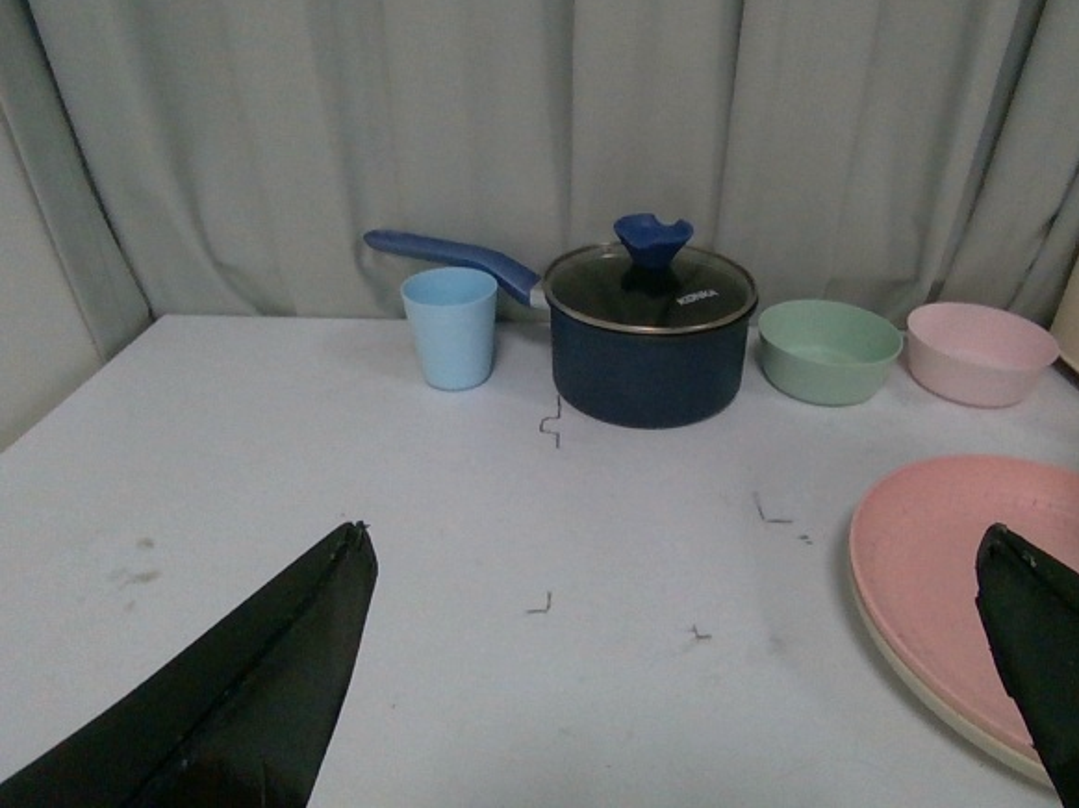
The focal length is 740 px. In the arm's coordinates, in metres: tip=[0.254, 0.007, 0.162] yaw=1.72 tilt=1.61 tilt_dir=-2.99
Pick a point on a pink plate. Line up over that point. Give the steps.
Pink plate: at (953, 549)
Going straight down, the gripper lands: below the picture
Offset right in the picture ≈ 0.221 m
Offset up in the picture ≈ 0.269 m
Picture right, in the arm's axes = (cos(yaw), sin(yaw)) = (cos(1.72), sin(1.72)) = (-0.149, 0.989)
Picture up, in the arm's axes = (-sin(yaw), cos(yaw)) = (-0.989, -0.149)
Move = offset right × picture right + offset up × picture up = 0.221 × (-0.149, 0.989) + 0.269 × (-0.989, -0.149) = (-0.299, 0.178) m
New position = tip + move = (0.254, 0.007) + (-0.299, 0.178) = (-0.045, 0.185) m
Length of the move = √((-0.299)² + 0.178²) = 0.348 m
Lined up before the move (within 0.02 m)? 0.348 ≥ 0.02, so no
